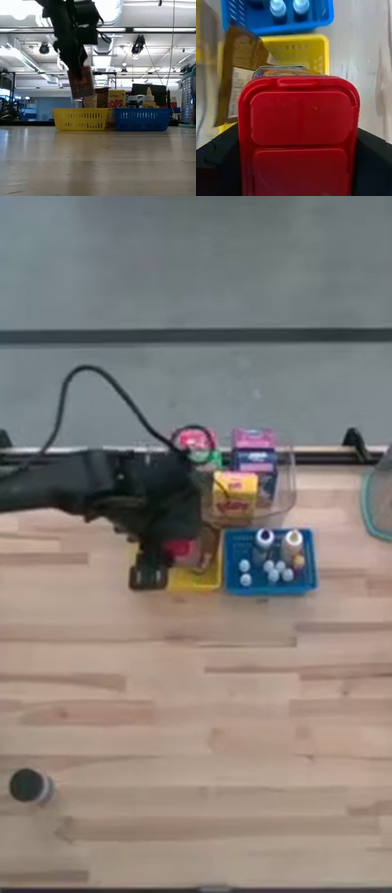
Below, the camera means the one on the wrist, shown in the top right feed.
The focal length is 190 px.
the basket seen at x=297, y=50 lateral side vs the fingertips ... right
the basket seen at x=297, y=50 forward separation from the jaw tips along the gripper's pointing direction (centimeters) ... 11.3
